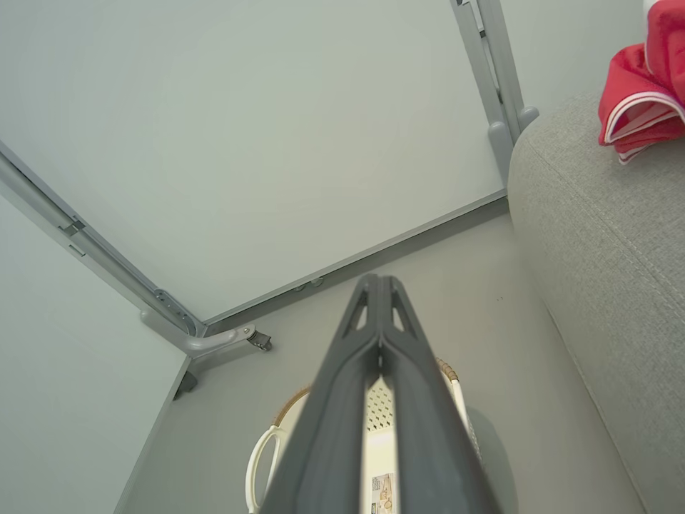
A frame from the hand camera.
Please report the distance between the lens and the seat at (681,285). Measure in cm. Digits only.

19.8

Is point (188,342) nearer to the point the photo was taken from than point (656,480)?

No

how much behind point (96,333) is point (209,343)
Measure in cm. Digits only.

16.8

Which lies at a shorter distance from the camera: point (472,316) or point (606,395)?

point (606,395)

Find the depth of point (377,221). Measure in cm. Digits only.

86.4

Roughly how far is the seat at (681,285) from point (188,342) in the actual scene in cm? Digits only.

99.5

